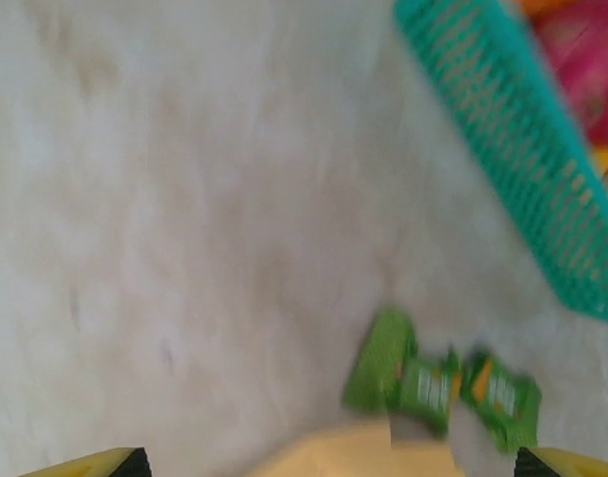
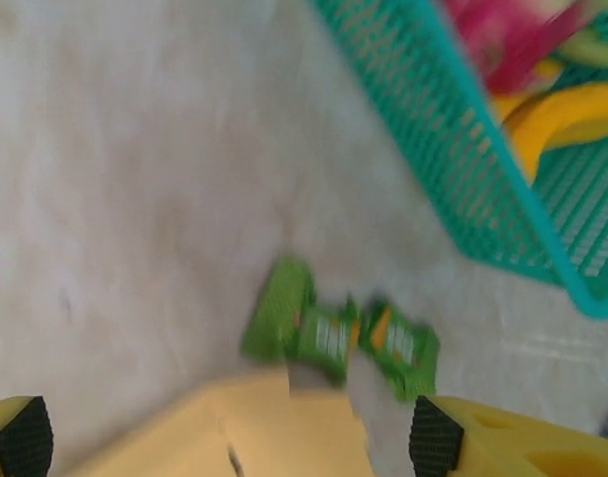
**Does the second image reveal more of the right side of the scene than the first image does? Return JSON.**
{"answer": "yes"}

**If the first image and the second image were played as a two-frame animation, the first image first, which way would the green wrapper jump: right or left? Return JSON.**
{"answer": "left"}

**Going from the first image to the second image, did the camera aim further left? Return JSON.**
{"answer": "no"}

